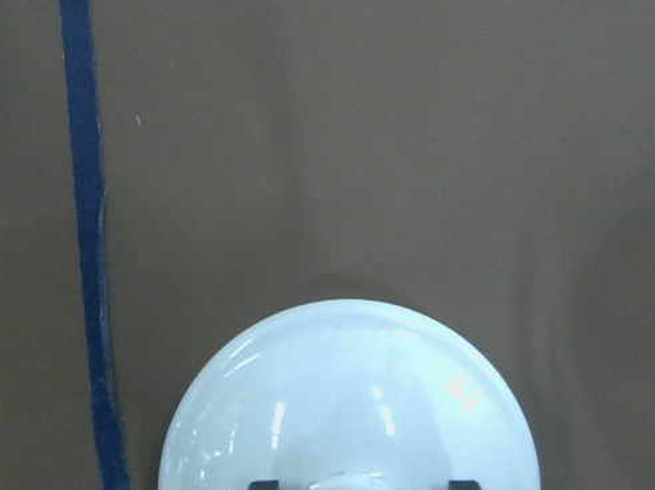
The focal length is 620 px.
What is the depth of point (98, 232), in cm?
19.5
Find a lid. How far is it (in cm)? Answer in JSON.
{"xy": [347, 404], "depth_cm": 18.5}
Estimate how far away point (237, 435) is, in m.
0.184
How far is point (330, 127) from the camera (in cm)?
19.4
